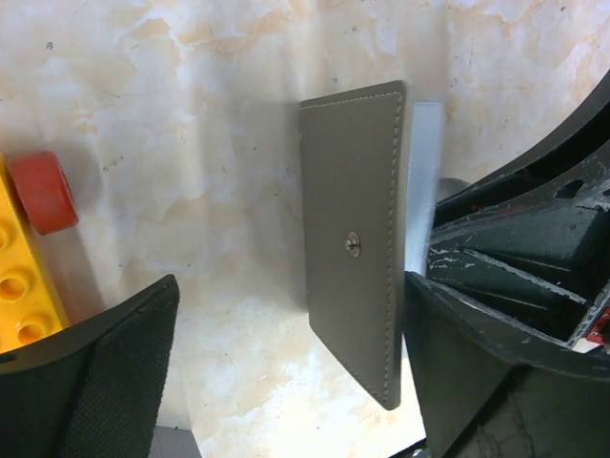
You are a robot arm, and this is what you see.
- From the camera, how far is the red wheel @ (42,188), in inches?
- 5.0 in
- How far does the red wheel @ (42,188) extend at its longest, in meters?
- 0.025 m
